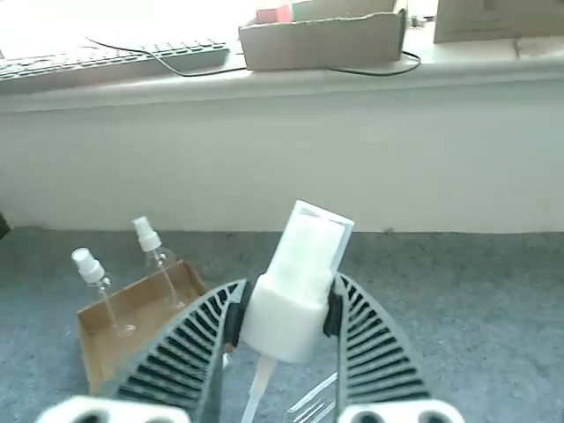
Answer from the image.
Operator: Distance between pixel (x=402, y=137) and pixel (x=478, y=309) please
Use inches. Just the number.
Robot: 9.0
Operator: Find the distance between pixel (x=478, y=309) and the camera. Use inches. Just the number.
Robot: 18.7
Operator: Which object has the greater depth, pixel (x=50, y=112) or pixel (x=149, y=84)?
Robot: pixel (x=50, y=112)
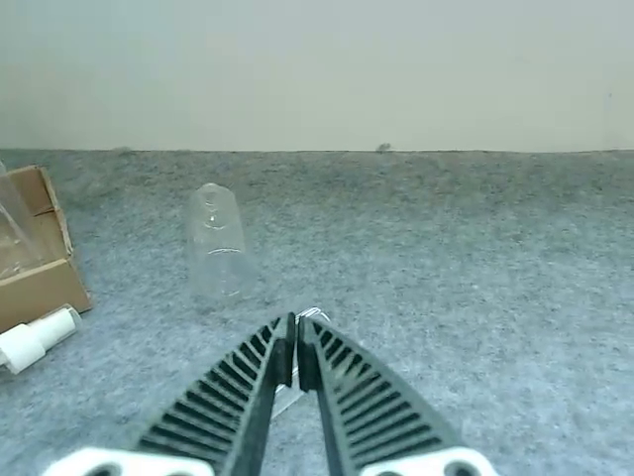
Operator: Distance between pixel (x=570, y=190) and pixel (x=420, y=416) please
Use inches. Just the number.
Robot: 13.4
Operator: Find the distance between pixel (x=23, y=144) and the camera. Use inches. Just the number.
Robot: 18.6
Operator: Which object has the greater depth, pixel (x=570, y=190) or pixel (x=552, y=298)?
Robot: pixel (x=570, y=190)
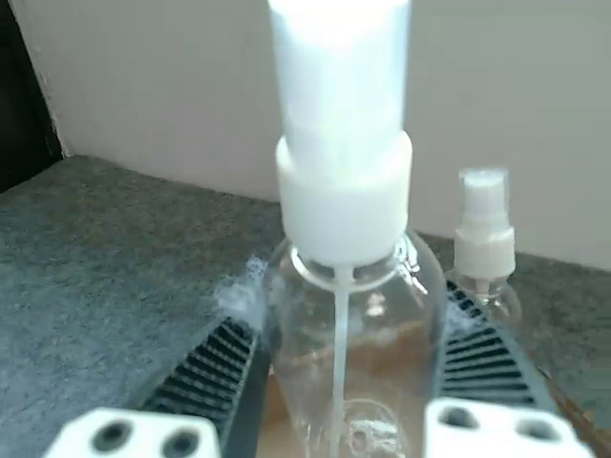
Operator: Distance between pixel (x=606, y=166) and pixel (x=82, y=70) please
Use inches. Just the number.
Robot: 17.1
Operator: Find the distance between pixel (x=371, y=322) and the camera. Use inches. Just the number.
Robot: 3.7
Operator: Which object has the greater depth, pixel (x=23, y=168) or pixel (x=606, y=166)?
Robot: pixel (x=23, y=168)
